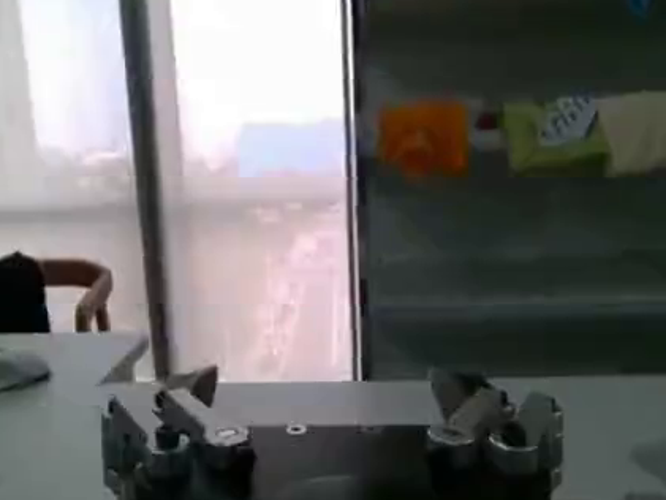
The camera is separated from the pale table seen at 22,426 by 0.54 m.
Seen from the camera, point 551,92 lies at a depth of 1.47 m.
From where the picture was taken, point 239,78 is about 1.66 m away.
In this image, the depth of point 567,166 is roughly 1.10 m.
